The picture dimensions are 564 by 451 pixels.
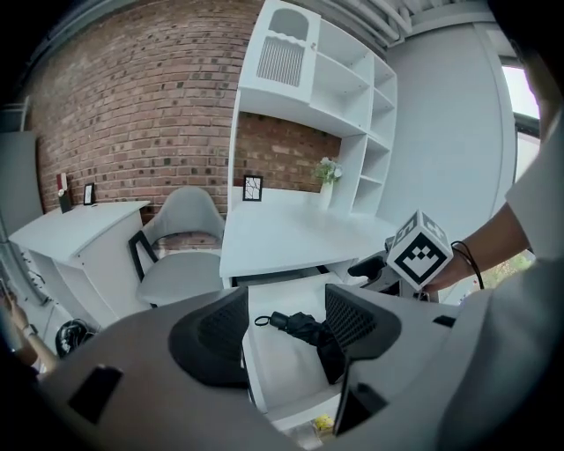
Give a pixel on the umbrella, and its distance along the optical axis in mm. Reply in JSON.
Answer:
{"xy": [303, 328], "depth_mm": 282}

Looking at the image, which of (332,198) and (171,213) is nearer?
(171,213)

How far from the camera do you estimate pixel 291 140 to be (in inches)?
30.50

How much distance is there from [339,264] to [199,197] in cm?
79.0

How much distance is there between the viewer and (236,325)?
0.067 metres

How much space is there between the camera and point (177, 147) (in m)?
0.574

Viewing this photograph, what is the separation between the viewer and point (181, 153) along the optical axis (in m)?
0.595

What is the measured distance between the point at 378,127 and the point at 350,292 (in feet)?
3.971

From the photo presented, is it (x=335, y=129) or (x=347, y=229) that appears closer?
(x=347, y=229)

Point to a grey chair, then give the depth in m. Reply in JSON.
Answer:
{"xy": [180, 247], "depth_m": 0.798}

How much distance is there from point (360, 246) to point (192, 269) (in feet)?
2.489

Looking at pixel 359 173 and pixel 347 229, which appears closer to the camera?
pixel 347 229

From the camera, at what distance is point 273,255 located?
30.9 centimetres

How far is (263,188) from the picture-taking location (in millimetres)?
776

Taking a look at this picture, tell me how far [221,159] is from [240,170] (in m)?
0.126

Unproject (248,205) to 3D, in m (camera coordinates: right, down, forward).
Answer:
(-0.182, -0.087, 0.663)

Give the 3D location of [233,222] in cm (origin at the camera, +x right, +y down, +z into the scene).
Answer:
(-17.9, -0.1, 45.3)

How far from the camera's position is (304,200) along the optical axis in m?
0.888

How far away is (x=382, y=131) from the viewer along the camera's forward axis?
717 mm
